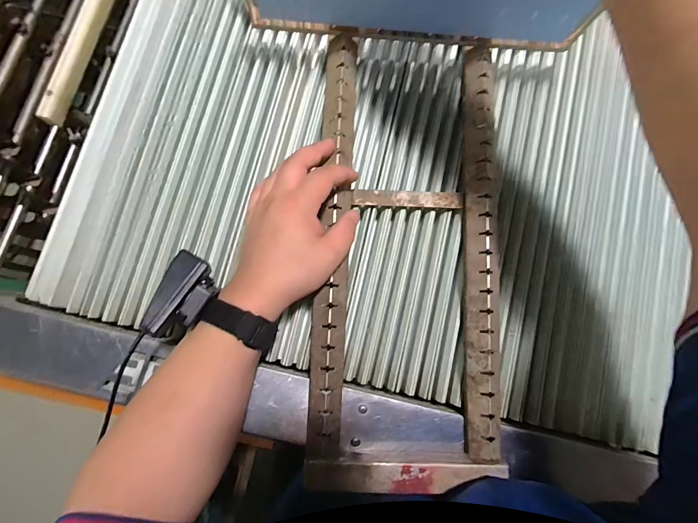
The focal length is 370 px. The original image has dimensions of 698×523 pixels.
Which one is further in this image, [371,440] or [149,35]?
[149,35]

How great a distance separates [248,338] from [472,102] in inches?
12.75

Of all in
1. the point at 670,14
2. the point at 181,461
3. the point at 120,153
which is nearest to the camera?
the point at 670,14

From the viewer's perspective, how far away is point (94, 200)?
0.37 metres

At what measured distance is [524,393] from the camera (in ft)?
1.22

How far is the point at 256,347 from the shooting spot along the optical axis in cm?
30.2

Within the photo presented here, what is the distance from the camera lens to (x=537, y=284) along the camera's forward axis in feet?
1.28

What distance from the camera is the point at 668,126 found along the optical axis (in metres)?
0.20

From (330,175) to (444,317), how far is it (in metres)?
0.19

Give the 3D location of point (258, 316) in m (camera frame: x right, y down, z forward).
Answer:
(-0.073, 0.045, 0.298)

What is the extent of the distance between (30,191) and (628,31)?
2.226 feet

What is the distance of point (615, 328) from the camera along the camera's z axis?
15.34 inches

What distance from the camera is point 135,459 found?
26.0cm

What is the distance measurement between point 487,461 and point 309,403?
0.551 feet

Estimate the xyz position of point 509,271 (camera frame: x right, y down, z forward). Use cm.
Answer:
(16.9, 1.0, 38.8)

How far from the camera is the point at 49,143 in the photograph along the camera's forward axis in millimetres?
542

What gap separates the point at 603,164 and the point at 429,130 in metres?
0.20

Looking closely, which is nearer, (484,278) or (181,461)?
(181,461)

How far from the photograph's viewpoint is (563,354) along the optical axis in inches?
15.03

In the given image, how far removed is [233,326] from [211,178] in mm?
172

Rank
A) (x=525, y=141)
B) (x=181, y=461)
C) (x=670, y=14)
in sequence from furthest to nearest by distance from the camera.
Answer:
(x=525, y=141) → (x=181, y=461) → (x=670, y=14)

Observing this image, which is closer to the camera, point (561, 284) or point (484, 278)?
point (484, 278)

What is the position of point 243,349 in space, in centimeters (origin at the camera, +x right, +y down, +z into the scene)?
(-8.4, 7.0, 29.4)
